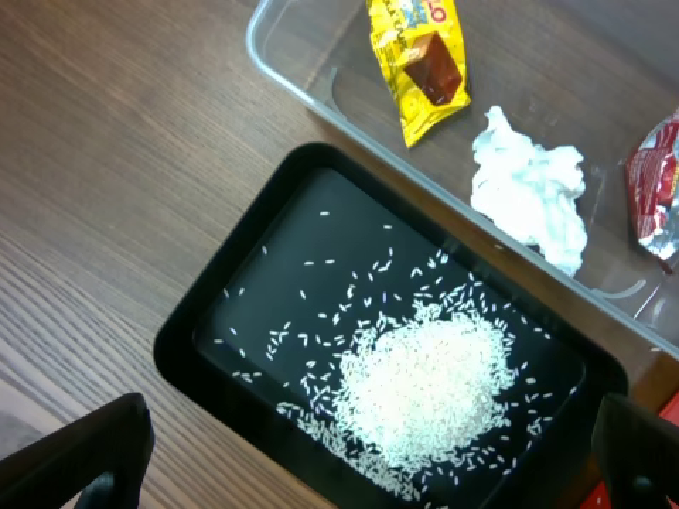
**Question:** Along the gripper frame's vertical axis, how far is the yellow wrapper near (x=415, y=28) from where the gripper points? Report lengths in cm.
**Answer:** 7.4 up

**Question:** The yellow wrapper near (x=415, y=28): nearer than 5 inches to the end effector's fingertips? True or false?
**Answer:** false

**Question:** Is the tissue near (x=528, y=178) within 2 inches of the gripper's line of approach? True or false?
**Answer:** false

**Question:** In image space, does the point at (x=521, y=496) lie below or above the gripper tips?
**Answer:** below

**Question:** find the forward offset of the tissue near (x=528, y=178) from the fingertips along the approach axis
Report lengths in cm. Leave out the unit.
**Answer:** 21.7

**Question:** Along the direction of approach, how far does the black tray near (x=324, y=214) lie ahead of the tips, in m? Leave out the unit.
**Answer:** 0.239

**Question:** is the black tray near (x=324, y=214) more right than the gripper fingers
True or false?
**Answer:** false

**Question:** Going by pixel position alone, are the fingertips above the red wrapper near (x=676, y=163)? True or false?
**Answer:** false

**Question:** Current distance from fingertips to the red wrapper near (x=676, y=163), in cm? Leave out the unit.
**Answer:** 27.4

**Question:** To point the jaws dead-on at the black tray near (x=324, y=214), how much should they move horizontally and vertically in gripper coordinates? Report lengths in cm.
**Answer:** 3.8 left and 4.6 down

